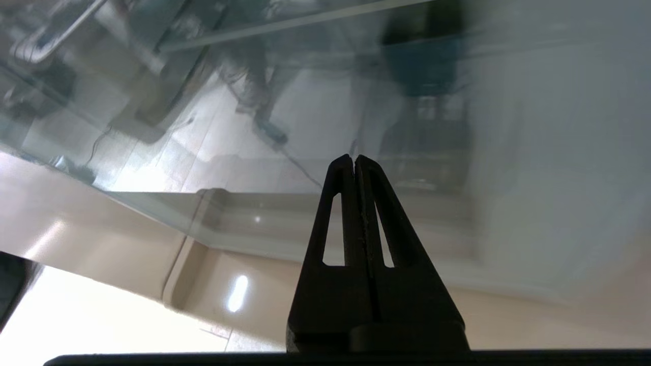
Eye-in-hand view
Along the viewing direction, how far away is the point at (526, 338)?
~27.8cm

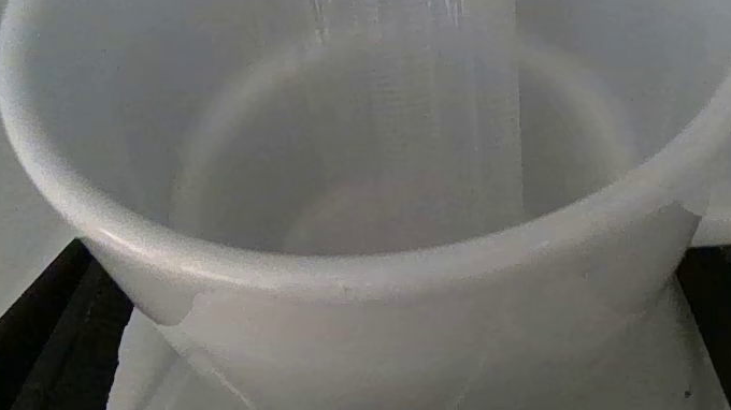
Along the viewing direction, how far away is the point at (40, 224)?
~15.8cm

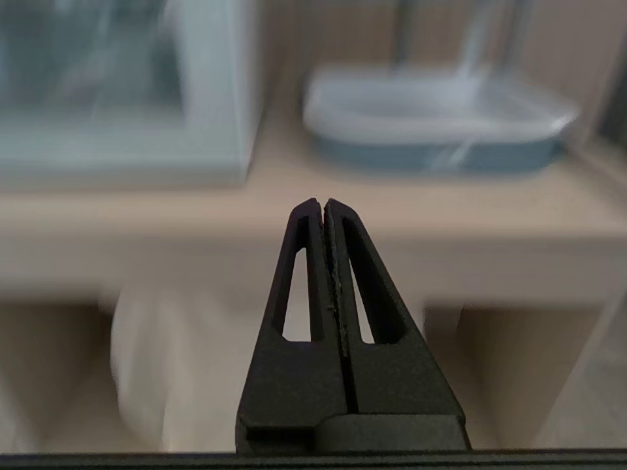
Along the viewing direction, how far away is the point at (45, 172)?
~50.6cm

